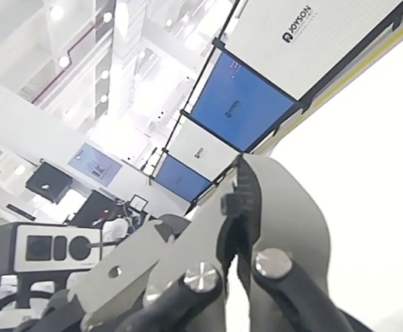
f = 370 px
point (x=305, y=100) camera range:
9.3 ft
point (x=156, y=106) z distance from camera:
25.4 ft
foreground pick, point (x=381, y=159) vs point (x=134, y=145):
Point (x=381, y=159)
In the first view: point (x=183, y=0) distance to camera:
24.6 ft
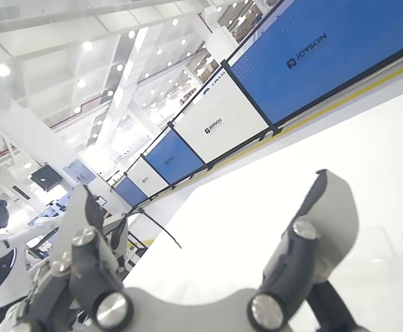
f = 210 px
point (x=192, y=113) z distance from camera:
8.9 ft
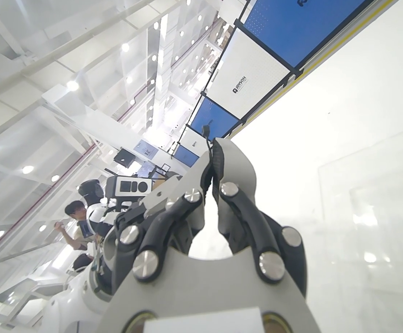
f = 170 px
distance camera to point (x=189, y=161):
14.6 ft
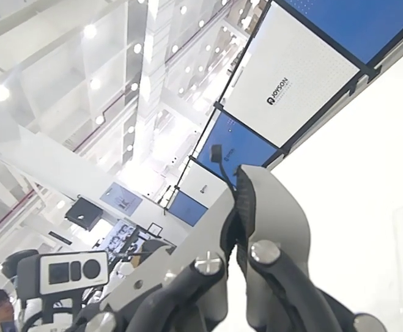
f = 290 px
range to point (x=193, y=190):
12.9 ft
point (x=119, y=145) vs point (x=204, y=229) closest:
Point (x=204, y=229)
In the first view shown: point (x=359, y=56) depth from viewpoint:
7.7 ft
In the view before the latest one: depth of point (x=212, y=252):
1.2 ft
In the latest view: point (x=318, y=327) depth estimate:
0.2 ft
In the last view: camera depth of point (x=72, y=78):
21.2 ft
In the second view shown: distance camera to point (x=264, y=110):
7.7 ft
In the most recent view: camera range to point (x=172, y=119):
26.4 ft
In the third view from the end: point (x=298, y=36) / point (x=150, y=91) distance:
21.5 ft
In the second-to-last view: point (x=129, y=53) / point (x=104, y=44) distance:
3.6 ft
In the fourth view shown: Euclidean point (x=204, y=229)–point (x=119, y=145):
26.6 ft
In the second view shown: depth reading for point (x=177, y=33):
23.9 ft
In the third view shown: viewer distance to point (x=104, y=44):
14.9 ft
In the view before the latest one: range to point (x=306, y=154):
0.9 ft
